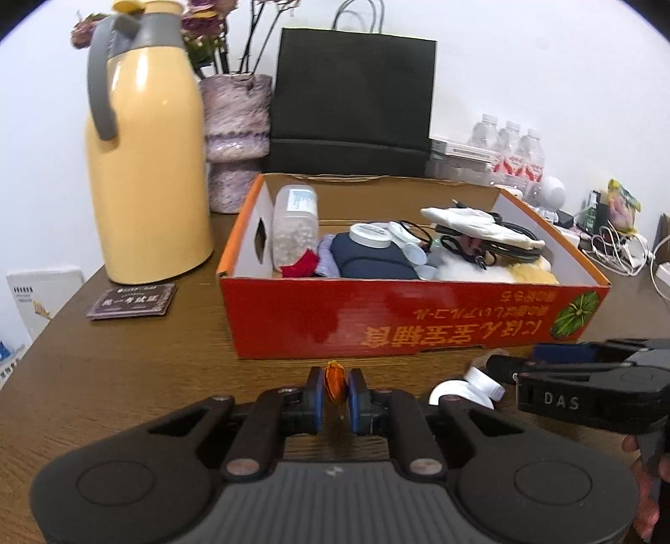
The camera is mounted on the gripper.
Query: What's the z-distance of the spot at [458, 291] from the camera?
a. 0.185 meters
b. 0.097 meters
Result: a. 0.185 meters
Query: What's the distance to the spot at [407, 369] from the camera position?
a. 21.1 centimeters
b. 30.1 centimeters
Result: a. 21.1 centimeters
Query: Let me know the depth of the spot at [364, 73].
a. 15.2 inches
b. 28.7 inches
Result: a. 15.2 inches
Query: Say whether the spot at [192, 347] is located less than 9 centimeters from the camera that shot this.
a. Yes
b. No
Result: b. No
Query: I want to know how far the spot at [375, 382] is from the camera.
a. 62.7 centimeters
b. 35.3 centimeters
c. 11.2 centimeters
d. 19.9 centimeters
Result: d. 19.9 centimeters
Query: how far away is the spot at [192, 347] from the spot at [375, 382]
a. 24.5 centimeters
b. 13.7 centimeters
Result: b. 13.7 centimeters
